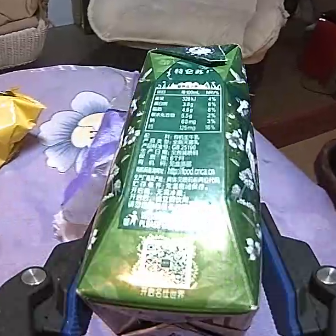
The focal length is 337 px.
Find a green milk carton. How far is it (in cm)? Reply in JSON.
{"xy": [181, 175], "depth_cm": 9.2}
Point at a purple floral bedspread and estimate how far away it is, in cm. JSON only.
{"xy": [6, 230], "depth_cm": 24.9}
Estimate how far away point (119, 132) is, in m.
0.32
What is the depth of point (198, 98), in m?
0.12
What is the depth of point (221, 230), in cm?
8.1
